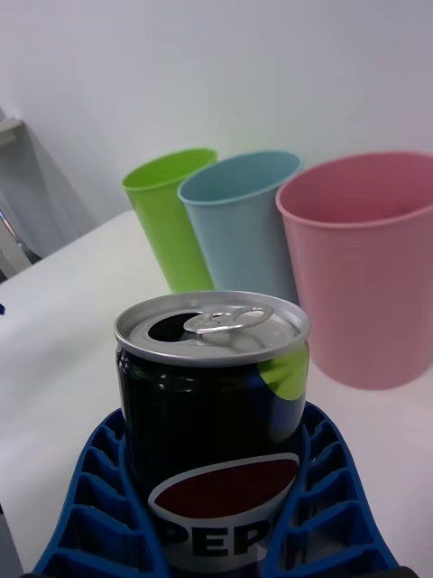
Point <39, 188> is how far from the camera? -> Depth: 174.4 centimetres.
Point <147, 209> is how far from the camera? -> Depth: 53.7 centimetres.
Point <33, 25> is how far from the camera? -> Depth: 91.8 centimetres.
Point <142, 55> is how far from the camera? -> Depth: 70.2 centimetres.
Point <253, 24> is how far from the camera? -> Depth: 50.8 centimetres.
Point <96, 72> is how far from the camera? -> Depth: 84.6 centimetres.
